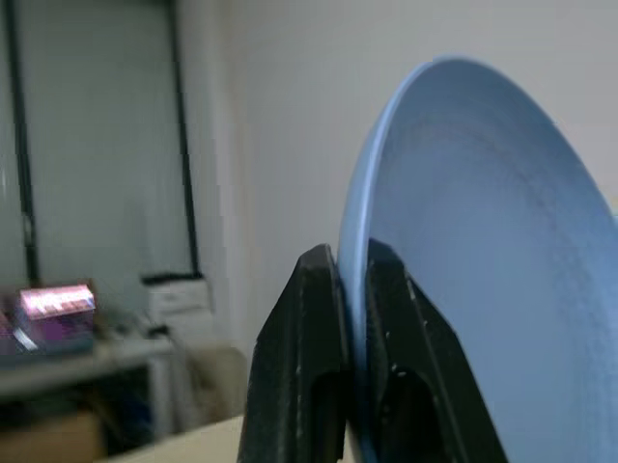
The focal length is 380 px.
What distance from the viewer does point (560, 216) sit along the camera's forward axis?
0.19 metres

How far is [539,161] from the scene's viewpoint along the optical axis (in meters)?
0.18

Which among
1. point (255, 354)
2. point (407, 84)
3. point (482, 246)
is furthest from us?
point (482, 246)

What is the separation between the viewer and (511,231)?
171 mm

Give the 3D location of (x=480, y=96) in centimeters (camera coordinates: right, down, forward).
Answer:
(6.8, -5.2, 14.7)

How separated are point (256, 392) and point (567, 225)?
191 millimetres

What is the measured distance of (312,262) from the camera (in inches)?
2.99

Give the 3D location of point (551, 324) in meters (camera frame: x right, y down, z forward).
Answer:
(0.115, 0.043, 0.175)

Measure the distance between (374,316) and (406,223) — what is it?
64 mm

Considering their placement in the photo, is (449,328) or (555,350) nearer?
(449,328)

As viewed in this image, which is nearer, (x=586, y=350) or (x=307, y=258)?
(x=307, y=258)

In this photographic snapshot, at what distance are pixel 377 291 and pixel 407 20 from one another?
35.20 inches

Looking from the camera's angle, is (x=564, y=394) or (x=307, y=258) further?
(x=564, y=394)

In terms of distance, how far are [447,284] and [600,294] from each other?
103mm

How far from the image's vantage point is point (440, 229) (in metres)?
0.14

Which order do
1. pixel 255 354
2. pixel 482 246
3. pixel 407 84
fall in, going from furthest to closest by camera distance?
1. pixel 482 246
2. pixel 407 84
3. pixel 255 354

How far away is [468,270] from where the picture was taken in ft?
0.48

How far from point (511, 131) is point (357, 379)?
0.15m

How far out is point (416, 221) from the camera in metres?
0.13

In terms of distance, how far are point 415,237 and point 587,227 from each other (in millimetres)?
117

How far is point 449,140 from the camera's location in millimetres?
143

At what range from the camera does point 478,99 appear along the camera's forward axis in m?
0.15

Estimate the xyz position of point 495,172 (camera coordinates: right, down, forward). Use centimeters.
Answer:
(8.4, -2.6, 16.7)
